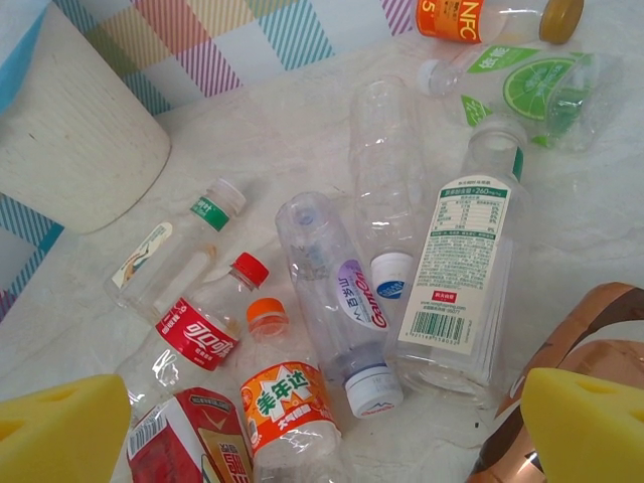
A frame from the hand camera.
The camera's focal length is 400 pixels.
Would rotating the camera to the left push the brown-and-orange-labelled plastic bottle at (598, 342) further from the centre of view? yes
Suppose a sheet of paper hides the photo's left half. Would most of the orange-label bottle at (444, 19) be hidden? no
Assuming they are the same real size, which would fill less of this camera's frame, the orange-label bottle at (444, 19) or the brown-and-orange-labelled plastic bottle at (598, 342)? the orange-label bottle
